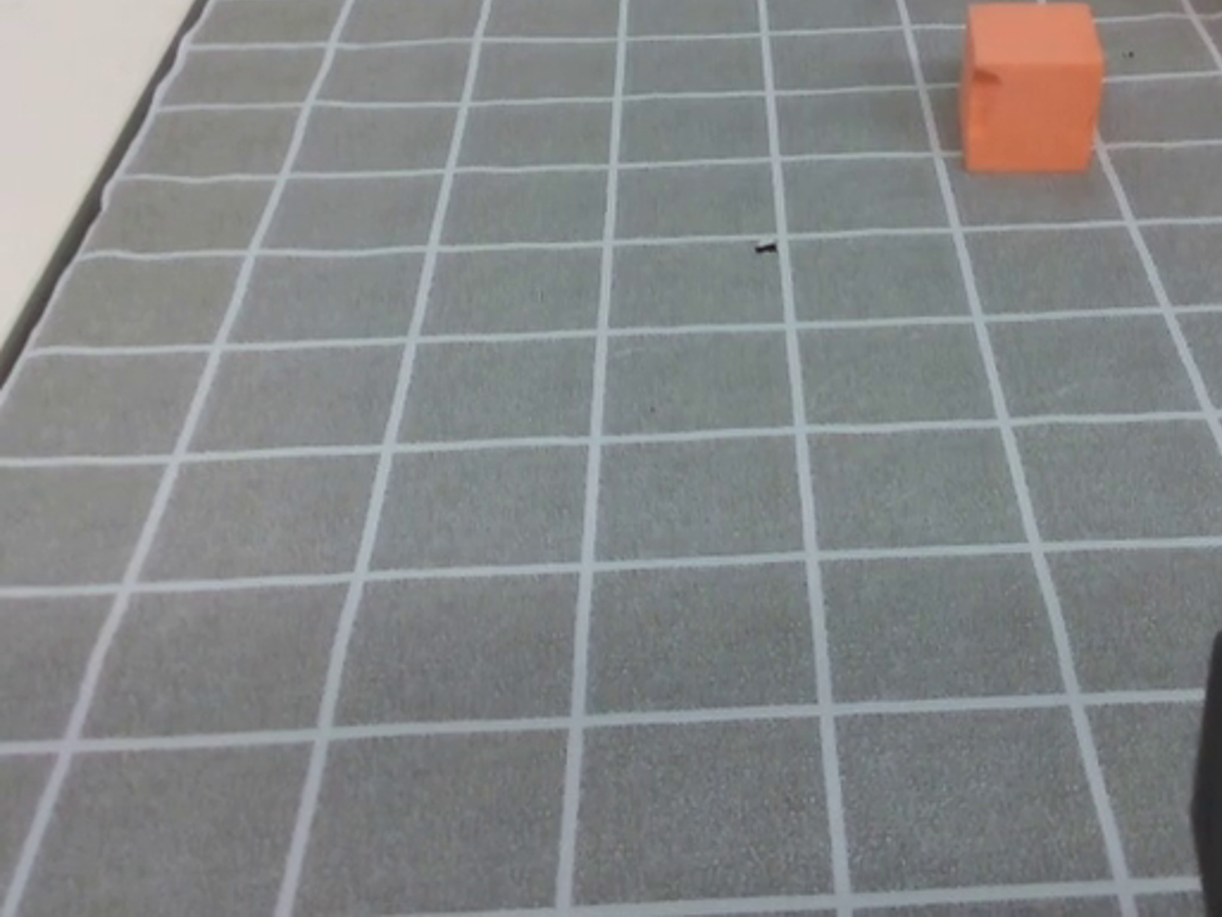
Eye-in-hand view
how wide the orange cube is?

3.9 cm.

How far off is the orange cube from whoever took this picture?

41.2 cm.

